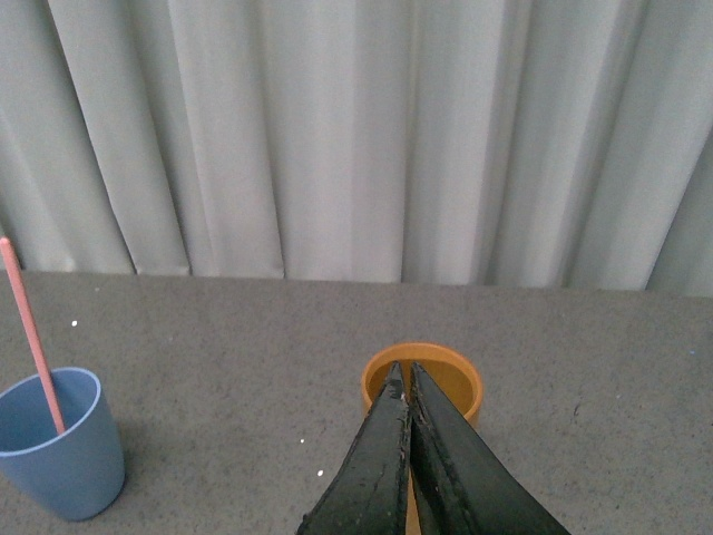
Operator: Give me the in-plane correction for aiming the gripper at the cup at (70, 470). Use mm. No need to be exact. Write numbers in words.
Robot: two hundred twelve millimetres left, two hundred nine millimetres down
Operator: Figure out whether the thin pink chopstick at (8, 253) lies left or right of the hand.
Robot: left
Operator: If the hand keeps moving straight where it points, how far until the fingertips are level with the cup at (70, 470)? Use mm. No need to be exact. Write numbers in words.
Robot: one hundred twenty-three millimetres
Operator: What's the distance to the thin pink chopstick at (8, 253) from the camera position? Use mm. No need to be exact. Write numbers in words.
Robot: three hundred eight millimetres
